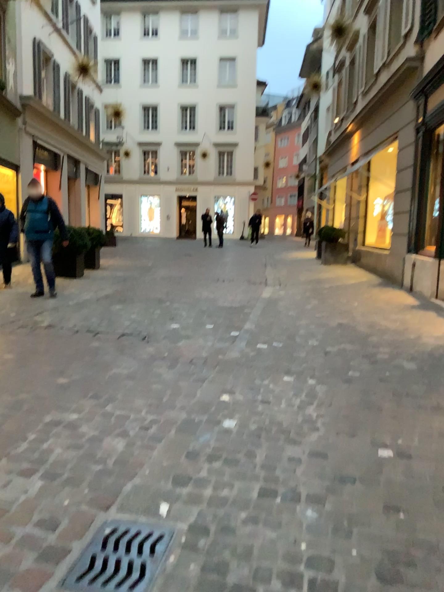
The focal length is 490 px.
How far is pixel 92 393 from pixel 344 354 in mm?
2447

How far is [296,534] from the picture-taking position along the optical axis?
203cm

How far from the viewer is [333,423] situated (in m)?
3.17

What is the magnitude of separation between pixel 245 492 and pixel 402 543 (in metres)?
0.72

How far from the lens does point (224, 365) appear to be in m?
4.33

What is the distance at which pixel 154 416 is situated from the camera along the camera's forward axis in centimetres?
319

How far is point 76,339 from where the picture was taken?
497 cm

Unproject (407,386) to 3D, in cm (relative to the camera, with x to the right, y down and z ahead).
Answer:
(149, 77, 392)

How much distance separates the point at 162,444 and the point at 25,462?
2.38 ft

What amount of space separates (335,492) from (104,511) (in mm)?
1077

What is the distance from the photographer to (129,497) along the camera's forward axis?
2264mm

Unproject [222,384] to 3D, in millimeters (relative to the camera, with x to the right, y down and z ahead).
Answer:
(7, 741, 3848)

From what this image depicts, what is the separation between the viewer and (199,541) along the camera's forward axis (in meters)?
1.98

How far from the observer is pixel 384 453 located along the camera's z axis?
2.74m

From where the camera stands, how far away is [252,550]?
1.92 m

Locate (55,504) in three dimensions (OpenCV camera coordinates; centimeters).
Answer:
(-74, 96, 219)
